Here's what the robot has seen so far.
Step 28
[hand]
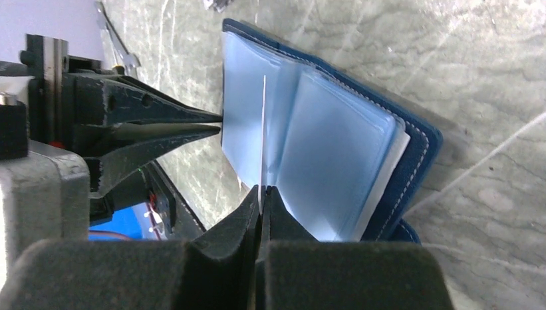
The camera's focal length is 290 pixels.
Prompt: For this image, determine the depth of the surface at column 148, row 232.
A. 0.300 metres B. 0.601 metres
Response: B

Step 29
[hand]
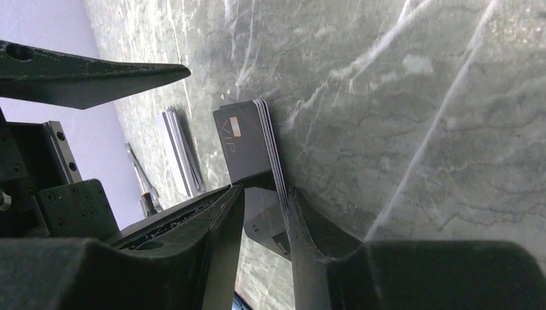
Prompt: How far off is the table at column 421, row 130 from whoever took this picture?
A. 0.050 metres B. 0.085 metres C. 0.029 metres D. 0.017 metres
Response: B

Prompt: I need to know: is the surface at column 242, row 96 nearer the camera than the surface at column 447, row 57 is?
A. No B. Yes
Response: A

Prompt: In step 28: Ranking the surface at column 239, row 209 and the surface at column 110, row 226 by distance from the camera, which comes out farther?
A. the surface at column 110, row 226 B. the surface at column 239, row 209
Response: A

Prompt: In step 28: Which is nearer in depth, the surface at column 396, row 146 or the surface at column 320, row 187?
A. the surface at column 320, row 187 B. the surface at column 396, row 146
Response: B

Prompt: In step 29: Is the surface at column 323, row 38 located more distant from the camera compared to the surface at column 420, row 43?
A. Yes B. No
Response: A

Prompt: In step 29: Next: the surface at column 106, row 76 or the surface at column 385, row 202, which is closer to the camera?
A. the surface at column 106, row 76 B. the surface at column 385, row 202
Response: B

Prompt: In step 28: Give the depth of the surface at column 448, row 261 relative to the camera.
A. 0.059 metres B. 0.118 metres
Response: B

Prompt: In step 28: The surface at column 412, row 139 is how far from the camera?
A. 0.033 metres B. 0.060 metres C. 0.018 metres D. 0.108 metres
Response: D

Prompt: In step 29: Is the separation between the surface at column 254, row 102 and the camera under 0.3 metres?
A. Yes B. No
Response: A

